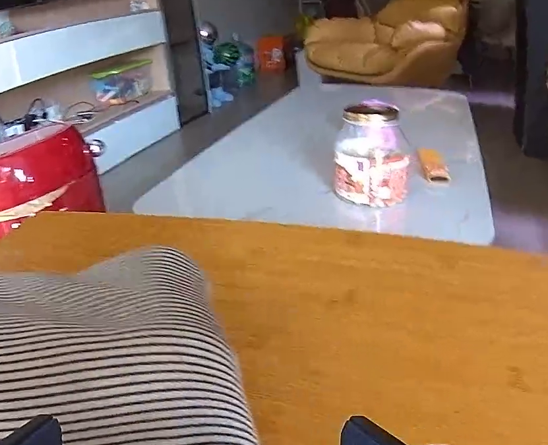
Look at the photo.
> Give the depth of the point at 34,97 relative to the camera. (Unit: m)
2.2
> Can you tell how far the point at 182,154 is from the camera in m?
2.5
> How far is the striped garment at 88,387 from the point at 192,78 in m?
3.1
